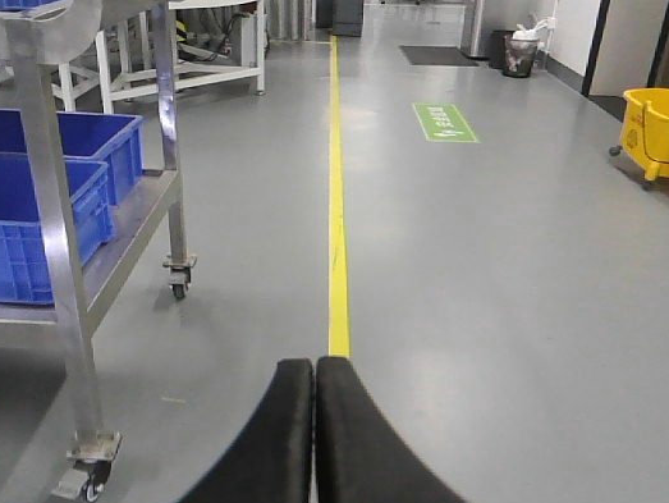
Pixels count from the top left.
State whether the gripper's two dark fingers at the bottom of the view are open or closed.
Closed, or nearly so
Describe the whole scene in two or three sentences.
This is an indoor space with a smooth grey floor, divided by a long yellow line running away from the camera. On the left is a metal rack on casters holding blue plastic bins, with white frames behind it, and on the right is a yellow wheeled container. Dark gripper fingers are visible at the bottom, and a green floor marking and a bin lie further back.
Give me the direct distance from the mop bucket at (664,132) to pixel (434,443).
1.97 m
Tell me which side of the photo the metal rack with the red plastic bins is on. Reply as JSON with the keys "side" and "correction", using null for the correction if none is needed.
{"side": "left", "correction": "The plastic bins on the metal rack are blue, not red."}
